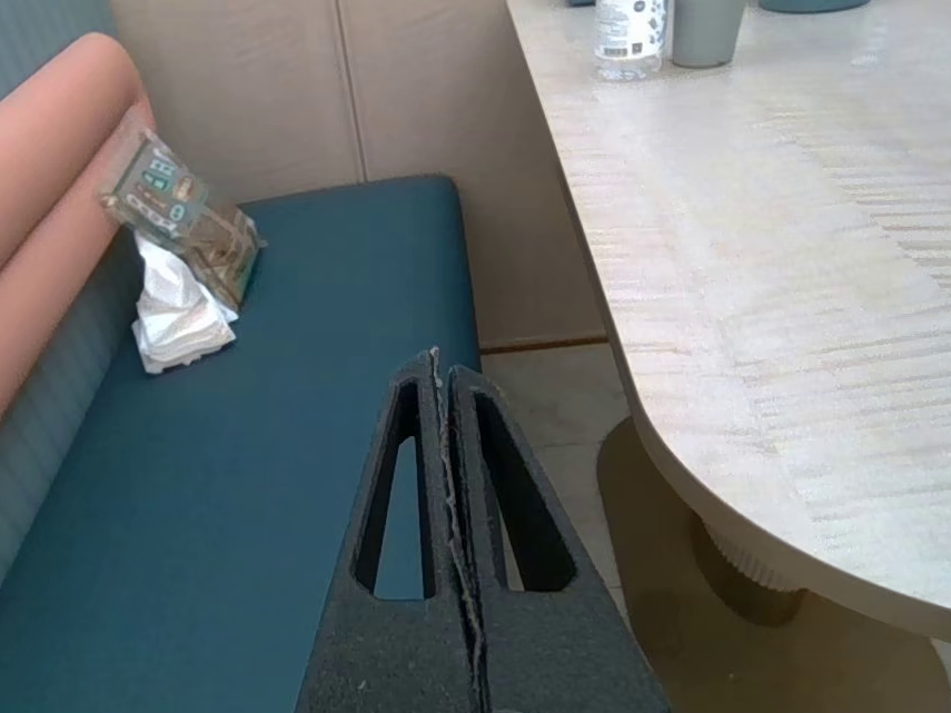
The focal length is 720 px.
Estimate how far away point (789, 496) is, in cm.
32.4
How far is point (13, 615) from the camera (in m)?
0.751
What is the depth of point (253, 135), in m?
1.450
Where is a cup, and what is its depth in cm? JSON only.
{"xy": [712, 51], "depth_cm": 74.8}
